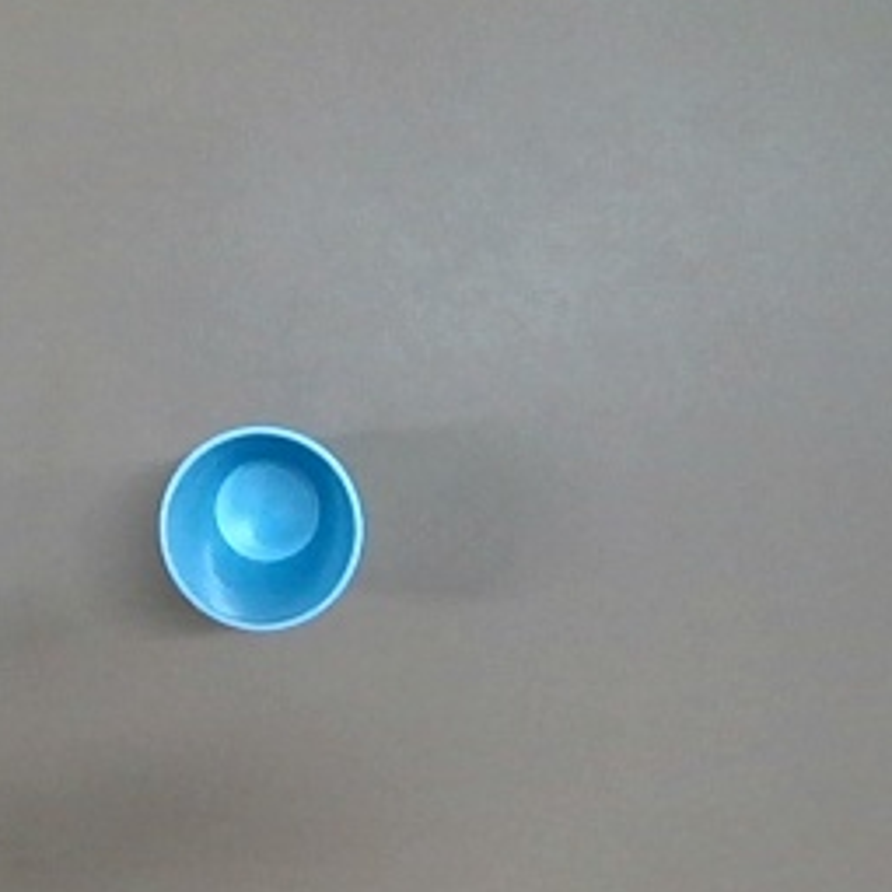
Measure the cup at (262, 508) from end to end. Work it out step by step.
Actual size: about 8.7 cm
Edge pixels: (262, 428), (262, 631)
Size in pixels = 631 - 428 = 203 px
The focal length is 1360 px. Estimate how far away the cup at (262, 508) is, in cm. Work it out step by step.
Distance = focal length * actual size / size in pixels = 1360 * 8.7 / 203 = 58.3 cm
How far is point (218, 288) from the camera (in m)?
0.614
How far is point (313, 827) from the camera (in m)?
0.645
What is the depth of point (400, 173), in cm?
60.6
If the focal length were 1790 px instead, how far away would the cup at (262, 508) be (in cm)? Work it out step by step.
Distance = focal length * actual size / size in pixels = 1790 * 8.7 / 203 = 76.7 cm
